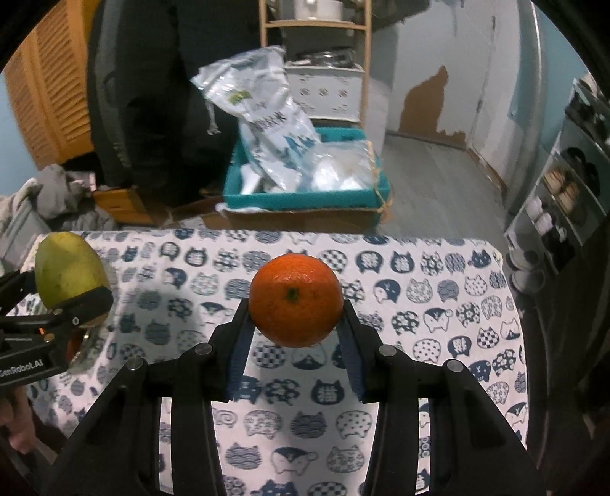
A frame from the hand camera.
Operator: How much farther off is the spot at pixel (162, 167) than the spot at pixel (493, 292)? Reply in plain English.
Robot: Estimated 275mm.
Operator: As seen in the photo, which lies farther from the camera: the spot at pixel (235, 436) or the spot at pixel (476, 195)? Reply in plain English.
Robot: Probably the spot at pixel (476, 195).
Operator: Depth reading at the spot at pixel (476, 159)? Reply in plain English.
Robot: Depth: 1225mm.
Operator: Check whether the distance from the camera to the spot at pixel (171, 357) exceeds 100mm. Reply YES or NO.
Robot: YES
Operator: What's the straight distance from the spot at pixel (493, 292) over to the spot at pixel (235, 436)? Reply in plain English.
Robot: Close to 406mm.
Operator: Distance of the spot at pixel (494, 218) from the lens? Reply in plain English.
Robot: It's 905mm away.
